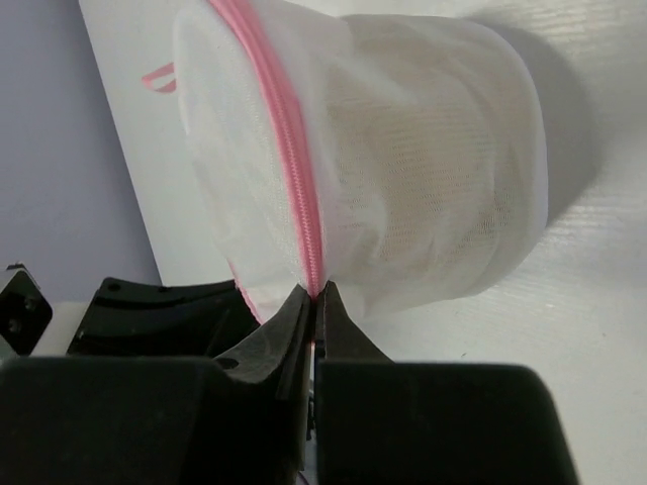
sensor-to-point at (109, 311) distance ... 249 mm
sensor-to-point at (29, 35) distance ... 546 mm
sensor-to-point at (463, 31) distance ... 205 mm
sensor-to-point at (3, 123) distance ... 538 mm
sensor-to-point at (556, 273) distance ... 239 mm
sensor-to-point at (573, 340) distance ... 246 mm
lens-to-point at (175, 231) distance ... 582 mm
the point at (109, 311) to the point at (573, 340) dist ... 292 mm
